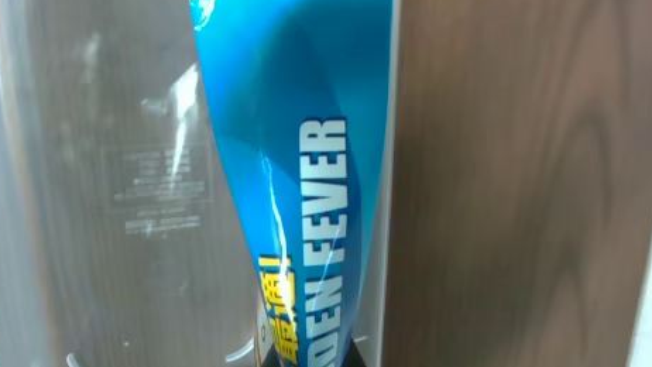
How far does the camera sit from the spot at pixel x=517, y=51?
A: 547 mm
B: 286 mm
B: 286 mm
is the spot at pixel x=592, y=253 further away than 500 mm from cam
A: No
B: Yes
A: No
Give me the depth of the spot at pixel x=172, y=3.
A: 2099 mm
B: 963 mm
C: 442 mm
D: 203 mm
D: 203 mm
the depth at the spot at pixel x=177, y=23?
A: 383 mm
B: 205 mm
B: 205 mm
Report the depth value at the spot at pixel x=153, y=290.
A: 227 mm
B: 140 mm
A: 227 mm
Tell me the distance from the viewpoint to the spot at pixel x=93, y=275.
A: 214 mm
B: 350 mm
A: 214 mm
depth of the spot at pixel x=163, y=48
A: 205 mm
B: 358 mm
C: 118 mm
A: 205 mm
